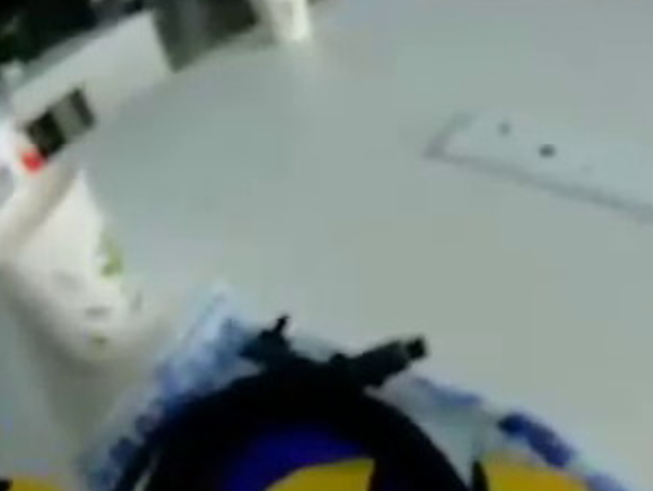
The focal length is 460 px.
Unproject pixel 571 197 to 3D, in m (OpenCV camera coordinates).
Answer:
(0.113, -0.023, 0.195)

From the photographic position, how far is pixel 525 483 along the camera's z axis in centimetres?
8.8

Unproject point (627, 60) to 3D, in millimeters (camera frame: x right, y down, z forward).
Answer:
(228, -151, 287)

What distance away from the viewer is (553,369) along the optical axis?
137 mm

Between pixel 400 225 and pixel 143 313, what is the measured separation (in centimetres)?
13.0

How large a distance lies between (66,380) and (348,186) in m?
0.183

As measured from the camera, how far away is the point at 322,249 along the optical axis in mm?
218

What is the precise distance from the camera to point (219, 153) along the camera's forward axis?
1.090ft

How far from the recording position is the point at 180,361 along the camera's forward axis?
160mm

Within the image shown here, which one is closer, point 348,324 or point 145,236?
point 348,324

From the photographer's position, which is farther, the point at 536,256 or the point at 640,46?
the point at 640,46

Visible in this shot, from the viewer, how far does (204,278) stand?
0.229 m

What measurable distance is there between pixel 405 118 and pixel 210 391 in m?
0.210

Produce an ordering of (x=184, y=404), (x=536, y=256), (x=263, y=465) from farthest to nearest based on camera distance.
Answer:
(x=536, y=256) → (x=184, y=404) → (x=263, y=465)

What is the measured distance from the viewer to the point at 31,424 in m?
0.190

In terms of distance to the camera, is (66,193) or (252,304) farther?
(252,304)

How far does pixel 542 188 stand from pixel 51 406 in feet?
0.875

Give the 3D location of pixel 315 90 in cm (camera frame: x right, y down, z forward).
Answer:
(-1.2, -12.8, 37.1)

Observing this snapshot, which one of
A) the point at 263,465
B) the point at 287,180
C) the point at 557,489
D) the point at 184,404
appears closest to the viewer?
the point at 557,489

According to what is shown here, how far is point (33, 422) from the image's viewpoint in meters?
0.191

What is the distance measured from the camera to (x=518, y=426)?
0.120 metres

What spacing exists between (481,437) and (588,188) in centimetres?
13.6

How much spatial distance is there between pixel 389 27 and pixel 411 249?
36.0 centimetres
